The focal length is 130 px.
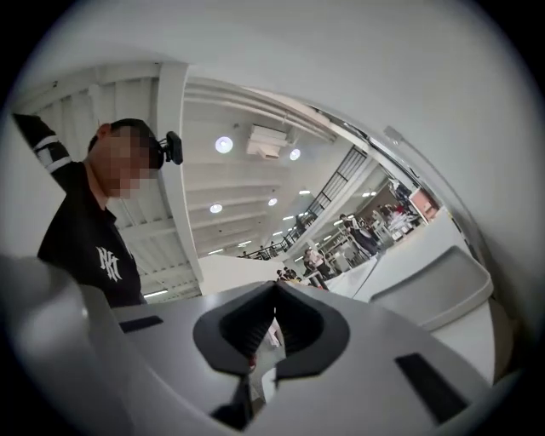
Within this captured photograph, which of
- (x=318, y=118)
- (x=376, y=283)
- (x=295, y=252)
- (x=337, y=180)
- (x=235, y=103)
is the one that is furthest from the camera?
(x=295, y=252)

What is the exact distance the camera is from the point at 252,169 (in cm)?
454.2

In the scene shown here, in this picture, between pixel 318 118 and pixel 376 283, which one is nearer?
pixel 376 283

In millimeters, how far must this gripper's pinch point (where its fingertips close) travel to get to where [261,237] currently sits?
6936

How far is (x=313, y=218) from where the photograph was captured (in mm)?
5853

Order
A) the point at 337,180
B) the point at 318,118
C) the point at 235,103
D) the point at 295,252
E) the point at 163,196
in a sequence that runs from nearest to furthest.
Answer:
1. the point at 163,196
2. the point at 235,103
3. the point at 318,118
4. the point at 337,180
5. the point at 295,252

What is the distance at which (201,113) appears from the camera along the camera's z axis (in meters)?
2.590

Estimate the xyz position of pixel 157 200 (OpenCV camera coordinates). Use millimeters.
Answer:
(-1545, -239, 1345)

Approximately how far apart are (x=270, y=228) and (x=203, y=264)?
3.768 meters

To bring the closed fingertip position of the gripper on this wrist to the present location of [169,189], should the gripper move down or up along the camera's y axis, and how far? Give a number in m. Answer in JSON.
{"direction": "up", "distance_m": 0.376}

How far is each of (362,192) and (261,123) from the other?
15.510ft

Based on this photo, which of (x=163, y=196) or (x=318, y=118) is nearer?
(x=163, y=196)

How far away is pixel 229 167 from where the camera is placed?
4059 millimetres

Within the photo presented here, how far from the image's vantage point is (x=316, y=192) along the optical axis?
5.678 metres

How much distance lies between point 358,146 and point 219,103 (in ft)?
12.943

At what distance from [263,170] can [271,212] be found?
2388mm

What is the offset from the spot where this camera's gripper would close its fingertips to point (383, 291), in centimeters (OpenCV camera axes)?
(44.5, 24.2, 27.7)

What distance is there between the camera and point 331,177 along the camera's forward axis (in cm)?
488.8

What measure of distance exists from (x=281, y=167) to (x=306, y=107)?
7.955ft

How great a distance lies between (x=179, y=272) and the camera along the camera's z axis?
2.617 meters

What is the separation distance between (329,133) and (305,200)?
3144 millimetres

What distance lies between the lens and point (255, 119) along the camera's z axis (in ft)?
10.996

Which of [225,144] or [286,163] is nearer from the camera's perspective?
[225,144]

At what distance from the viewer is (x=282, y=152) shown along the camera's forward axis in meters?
4.511

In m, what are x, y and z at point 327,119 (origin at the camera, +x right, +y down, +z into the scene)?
(1.718, -3.244, 3.427)

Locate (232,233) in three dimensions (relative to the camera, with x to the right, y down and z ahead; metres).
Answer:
(-2.115, 0.767, 6.267)

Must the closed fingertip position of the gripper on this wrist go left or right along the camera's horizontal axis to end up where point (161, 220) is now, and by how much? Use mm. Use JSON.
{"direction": "left", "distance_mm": 1710}
